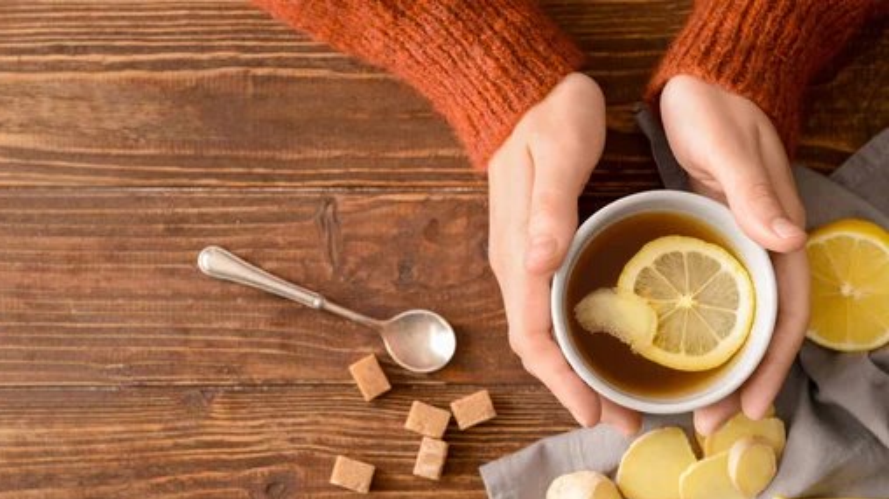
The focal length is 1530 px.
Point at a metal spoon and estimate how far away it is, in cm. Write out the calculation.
Pixel: (396, 333)
Opposite edges: (200, 256), (454, 354)
Size in the image = sqrt((454 - 200)^2 + (354 - 256)^2) = 272 px
Physical size: about 13.9 cm
Distance = focal length * physical size / size in the image = 1530 * 13.9 / 272 = 78.2 cm
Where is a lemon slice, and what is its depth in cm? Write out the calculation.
Pixel: (692, 302)
Opposite edges: (658, 238), (725, 361)
Size in the image = sqrt((725 - 658)^2 + (361 - 238)^2) = 140 px
Physical size: about 6.2 cm
Distance = focal length * physical size / size in the image = 1530 * 6.2 / 140 = 67.8 cm
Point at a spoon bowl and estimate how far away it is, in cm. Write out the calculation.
Pixel: (419, 340)
Opposite edges: (378, 328), (454, 352)
Size in the image = sqrt((454 - 378)^2 + (352 - 328)^2) = 80 px
Physical size: about 4.1 cm
Distance = focal length * physical size / size in the image = 1530 * 4.1 / 80 = 78.4 cm
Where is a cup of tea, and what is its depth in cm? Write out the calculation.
Pixel: (606, 272)
Opposite edges: (655, 191), (667, 412)
Size in the image = sqrt((667 - 655)^2 + (412 - 191)^2) = 221 px
Physical size: about 10.0 cm
Distance = focal length * physical size / size in the image = 1530 * 10.0 / 221 = 69.2 cm
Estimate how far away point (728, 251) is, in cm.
68.9
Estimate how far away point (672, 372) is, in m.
0.696
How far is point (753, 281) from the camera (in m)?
0.681
